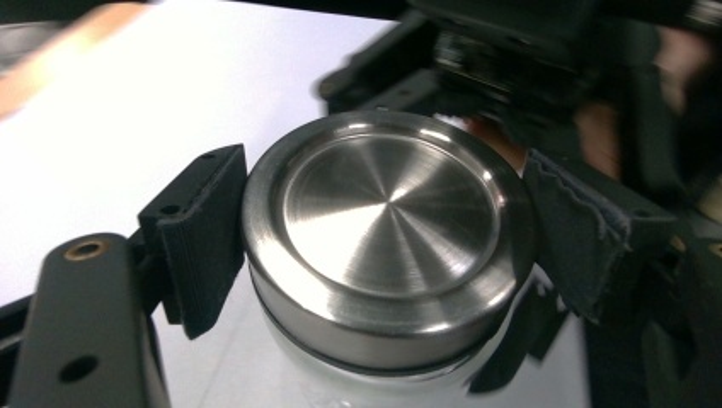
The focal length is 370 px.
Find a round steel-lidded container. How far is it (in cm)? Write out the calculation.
Position in the image: (387, 218)
Opposite edges: (247, 250), (534, 234)
Span in pixels = sqrt((534 - 247)^2 + (250 - 234)^2) = 287 px
Real span: about 6.4 cm
Distance = focal length * real span / span in pixels = 370 * 6.4 / 287 = 8.3 cm
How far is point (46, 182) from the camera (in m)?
0.297
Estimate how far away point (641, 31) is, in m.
0.100
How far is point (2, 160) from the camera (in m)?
0.315
